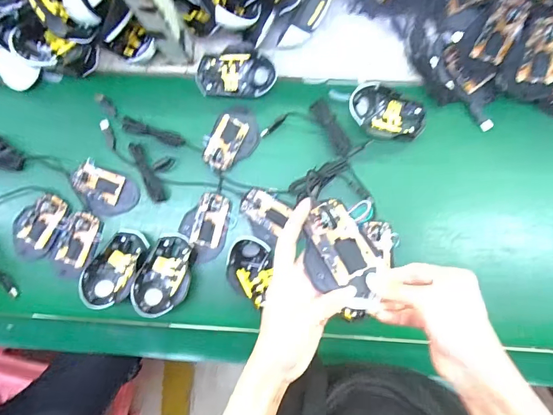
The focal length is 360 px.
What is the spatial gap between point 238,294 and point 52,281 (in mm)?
300

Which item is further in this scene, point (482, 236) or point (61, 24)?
point (482, 236)

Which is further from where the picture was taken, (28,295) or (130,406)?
(130,406)

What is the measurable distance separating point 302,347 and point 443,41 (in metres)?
0.508

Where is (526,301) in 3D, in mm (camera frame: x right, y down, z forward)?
(383, 144, 558)

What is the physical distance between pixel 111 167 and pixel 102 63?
0.170 metres

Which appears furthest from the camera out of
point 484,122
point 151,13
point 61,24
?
point 484,122

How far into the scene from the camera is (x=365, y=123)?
55.8cm

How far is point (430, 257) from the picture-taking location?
0.565 metres

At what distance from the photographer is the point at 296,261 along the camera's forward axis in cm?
36.9

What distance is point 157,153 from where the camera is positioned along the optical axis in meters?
0.576

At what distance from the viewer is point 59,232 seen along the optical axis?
577 mm

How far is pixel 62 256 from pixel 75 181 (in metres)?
0.119

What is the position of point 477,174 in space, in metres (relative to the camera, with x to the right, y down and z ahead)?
(0.312, -0.052, 0.564)

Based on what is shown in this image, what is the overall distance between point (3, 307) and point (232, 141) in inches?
17.73

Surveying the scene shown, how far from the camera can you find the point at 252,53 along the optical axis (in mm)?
555

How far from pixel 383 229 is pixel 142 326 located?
1.293ft

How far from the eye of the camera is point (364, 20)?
0.572m

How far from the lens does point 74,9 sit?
50.6 centimetres

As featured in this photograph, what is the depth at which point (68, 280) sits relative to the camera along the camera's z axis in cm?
57.9

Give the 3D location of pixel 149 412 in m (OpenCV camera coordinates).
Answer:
(-0.478, 0.774, 1.377)

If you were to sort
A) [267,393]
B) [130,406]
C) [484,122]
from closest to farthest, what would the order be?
[267,393] → [484,122] → [130,406]

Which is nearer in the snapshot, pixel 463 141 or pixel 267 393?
pixel 267 393
